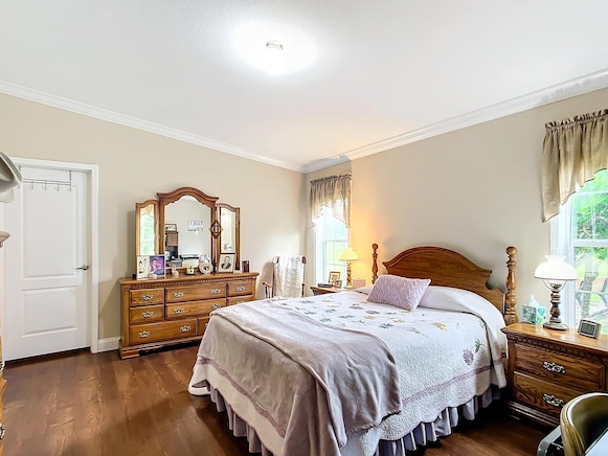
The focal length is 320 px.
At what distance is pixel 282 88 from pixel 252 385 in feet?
7.88

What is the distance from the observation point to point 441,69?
2.41 meters

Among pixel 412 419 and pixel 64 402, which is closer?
pixel 412 419

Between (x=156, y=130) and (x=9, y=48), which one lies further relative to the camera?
(x=156, y=130)

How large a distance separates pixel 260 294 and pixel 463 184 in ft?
10.8

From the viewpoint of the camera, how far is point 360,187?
441cm

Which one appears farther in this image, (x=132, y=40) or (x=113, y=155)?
(x=113, y=155)

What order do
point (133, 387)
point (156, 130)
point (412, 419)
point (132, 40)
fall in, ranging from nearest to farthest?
1. point (412, 419)
2. point (132, 40)
3. point (133, 387)
4. point (156, 130)

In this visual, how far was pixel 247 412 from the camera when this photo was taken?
1.95 m

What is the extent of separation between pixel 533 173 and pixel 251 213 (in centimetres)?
357

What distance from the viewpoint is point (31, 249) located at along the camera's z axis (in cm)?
355

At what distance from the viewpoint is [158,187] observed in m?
4.19

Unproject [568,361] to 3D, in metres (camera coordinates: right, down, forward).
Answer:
(1.74, 0.87, 2.10)

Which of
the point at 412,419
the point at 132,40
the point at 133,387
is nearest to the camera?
the point at 412,419

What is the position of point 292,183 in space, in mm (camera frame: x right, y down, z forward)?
(-196, -756, 5401)

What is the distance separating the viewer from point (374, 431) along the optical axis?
5.60ft

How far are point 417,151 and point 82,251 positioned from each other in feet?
13.6

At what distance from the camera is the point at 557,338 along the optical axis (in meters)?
2.16

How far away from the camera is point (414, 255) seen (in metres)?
3.56

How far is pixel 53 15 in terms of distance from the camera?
2.17 meters

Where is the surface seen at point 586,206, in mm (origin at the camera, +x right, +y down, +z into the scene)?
(2243, -172, 2531)

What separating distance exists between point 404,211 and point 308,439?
286cm

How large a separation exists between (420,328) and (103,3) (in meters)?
2.97
